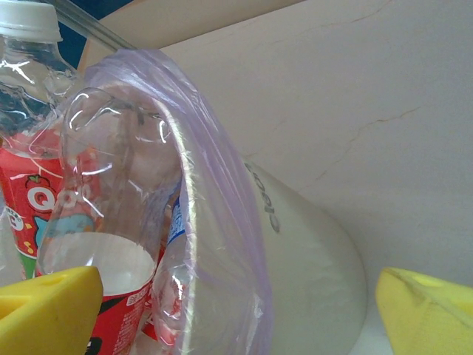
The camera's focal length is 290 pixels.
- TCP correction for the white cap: Left: 0.12 metres / up: 0.08 metres
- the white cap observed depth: 0.16 metres
